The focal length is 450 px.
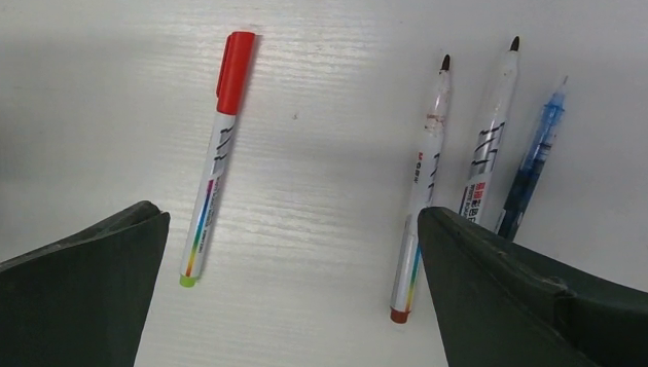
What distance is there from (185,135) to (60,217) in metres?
0.096

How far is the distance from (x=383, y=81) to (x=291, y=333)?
147mm

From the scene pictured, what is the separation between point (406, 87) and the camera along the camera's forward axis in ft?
0.704

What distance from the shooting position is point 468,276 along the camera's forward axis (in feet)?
0.362

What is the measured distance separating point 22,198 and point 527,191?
0.278 metres

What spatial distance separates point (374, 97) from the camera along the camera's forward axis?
0.217 meters

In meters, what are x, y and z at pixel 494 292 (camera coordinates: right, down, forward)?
(0.036, 0.023, 0.097)

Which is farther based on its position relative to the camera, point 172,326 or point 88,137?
point 172,326

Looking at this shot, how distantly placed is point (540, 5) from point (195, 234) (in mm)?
202

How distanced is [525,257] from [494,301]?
0.038 ft

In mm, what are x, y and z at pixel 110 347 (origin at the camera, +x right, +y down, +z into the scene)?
(-51, 40, 106)

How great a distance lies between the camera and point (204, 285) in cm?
25.3

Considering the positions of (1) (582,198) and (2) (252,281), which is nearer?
(1) (582,198)

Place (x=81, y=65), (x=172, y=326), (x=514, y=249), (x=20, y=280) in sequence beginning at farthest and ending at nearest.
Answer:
1. (x=172, y=326)
2. (x=81, y=65)
3. (x=514, y=249)
4. (x=20, y=280)

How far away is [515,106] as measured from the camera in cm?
21.0

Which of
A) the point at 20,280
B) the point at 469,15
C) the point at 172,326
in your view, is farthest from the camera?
the point at 172,326

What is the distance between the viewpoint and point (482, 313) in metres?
0.103

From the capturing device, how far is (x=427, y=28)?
207 millimetres

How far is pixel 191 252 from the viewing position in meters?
0.241

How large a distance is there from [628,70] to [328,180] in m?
0.146

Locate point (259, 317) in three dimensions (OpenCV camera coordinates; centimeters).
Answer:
(-3.7, 7.5, 25.3)

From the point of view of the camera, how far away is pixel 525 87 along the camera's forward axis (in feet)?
0.683

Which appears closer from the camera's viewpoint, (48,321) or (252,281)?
(48,321)
